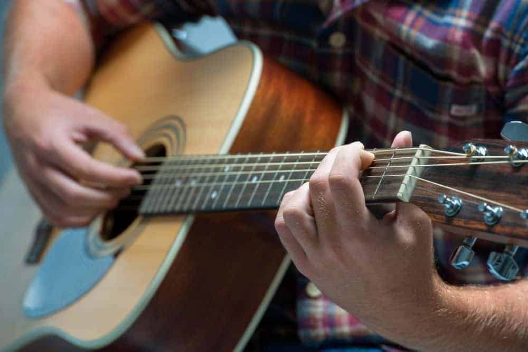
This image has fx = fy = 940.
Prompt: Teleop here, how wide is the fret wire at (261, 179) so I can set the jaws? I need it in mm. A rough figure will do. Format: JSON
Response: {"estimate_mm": 2}

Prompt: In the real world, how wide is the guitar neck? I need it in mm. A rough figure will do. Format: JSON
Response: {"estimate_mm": 49}

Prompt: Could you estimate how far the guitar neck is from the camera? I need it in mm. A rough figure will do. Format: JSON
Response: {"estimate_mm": 850}

